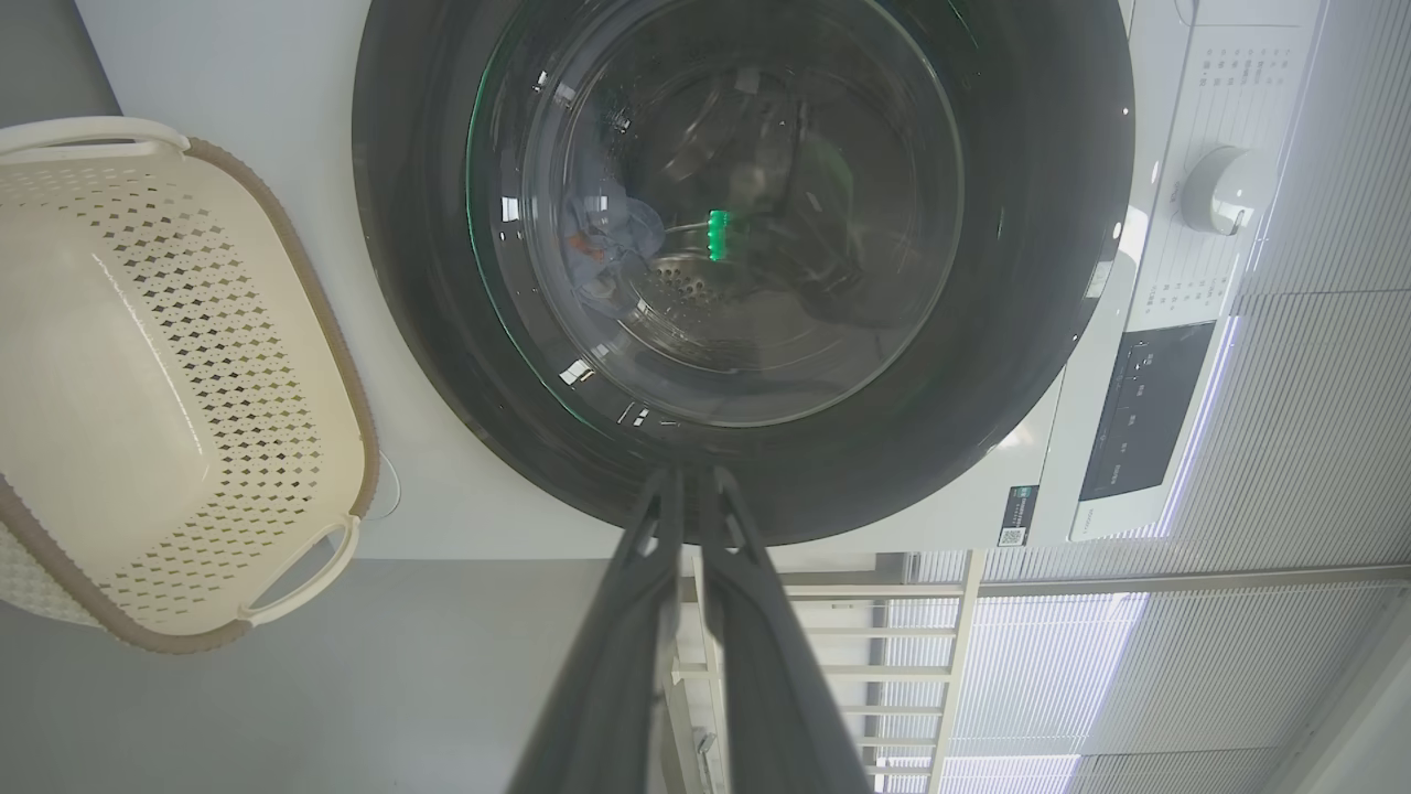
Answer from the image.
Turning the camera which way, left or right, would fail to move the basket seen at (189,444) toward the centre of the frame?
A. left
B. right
B.
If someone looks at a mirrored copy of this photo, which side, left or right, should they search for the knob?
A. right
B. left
B.
